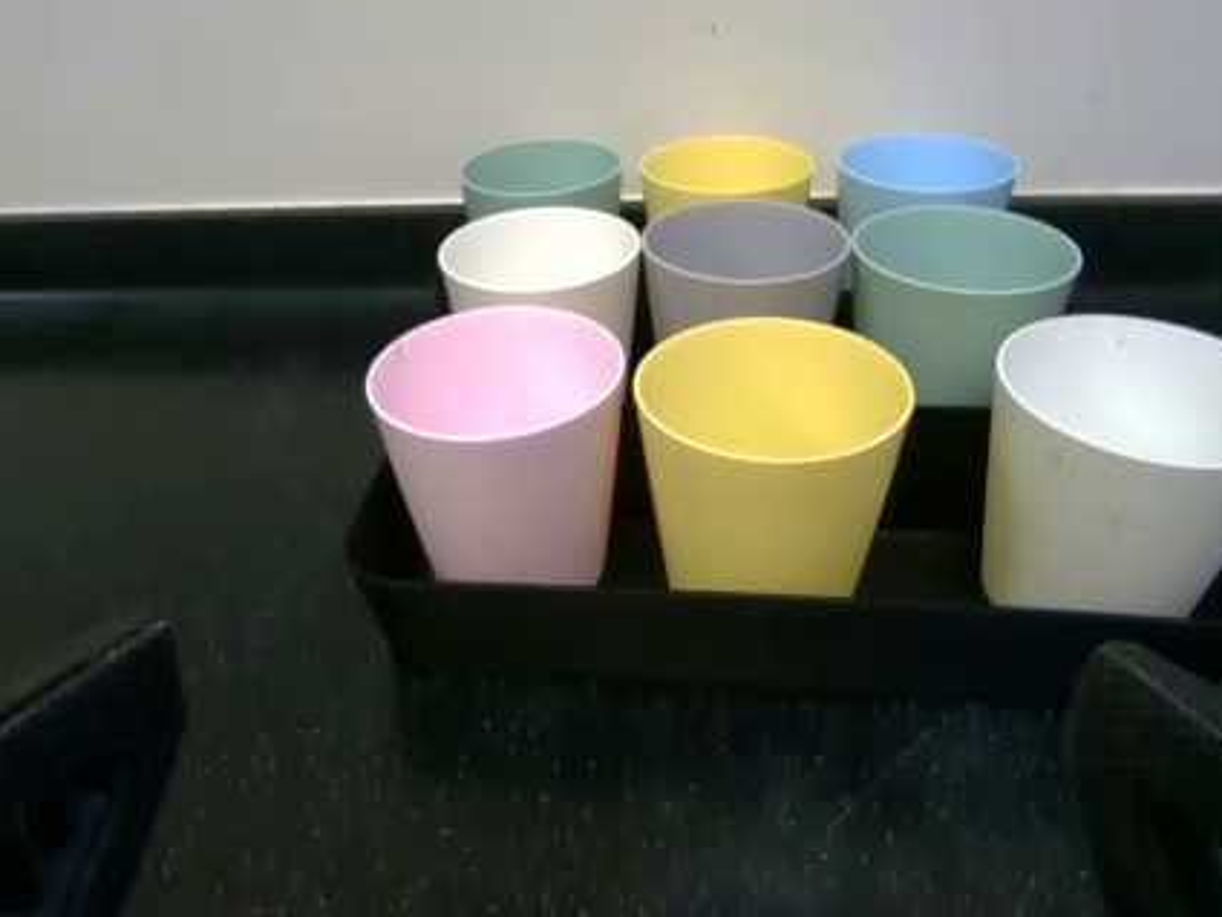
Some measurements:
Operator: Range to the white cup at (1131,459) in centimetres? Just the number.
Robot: 23.4
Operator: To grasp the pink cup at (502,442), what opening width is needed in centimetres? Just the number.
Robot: 6.6
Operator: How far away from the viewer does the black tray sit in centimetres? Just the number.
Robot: 26.3
